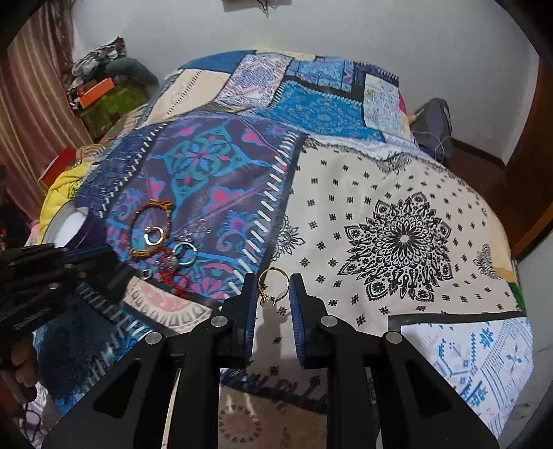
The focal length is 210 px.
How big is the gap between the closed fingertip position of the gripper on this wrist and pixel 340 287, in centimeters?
4.8

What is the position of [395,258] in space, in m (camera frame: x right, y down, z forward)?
(0.087, 0.021, 0.127)

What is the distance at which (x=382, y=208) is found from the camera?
17.0 centimetres

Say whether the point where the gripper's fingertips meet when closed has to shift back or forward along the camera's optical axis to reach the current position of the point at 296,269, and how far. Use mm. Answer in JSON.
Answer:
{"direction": "forward", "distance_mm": 33}

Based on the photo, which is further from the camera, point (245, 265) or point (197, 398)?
point (245, 265)

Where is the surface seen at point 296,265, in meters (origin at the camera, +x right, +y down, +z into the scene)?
(0.021, 0.029, 0.164)

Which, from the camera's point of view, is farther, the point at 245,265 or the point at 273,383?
the point at 245,265

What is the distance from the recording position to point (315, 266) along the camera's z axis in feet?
0.530

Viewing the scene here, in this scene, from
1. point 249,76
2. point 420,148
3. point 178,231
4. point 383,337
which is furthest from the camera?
point 420,148

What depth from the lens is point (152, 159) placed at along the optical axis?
0.778 feet

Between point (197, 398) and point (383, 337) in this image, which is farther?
point (383, 337)

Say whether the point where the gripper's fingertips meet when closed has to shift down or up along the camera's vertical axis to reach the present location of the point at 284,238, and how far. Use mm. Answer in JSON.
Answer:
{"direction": "up", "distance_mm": 28}

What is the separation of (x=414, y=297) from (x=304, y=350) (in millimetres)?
82

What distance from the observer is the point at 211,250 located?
17.3 cm

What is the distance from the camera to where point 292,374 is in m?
0.096

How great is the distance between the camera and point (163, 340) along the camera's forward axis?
6.4 centimetres

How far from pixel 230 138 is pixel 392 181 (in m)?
0.182

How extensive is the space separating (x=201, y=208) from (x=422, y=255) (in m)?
0.190

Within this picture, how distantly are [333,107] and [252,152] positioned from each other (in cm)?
36.9

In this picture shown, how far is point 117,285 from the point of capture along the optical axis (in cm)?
15.4

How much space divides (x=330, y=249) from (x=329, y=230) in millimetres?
16

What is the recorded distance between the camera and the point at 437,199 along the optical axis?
14.3 cm

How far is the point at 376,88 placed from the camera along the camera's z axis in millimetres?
454

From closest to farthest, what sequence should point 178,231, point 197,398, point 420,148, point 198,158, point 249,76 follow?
point 197,398 < point 178,231 < point 198,158 < point 249,76 < point 420,148

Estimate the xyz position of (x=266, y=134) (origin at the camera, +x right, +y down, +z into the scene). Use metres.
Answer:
(-0.003, -0.111, 0.236)

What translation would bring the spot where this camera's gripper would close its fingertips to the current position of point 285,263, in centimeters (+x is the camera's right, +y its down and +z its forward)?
(1.1, -0.9, 3.6)

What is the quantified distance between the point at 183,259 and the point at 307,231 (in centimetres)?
10.8
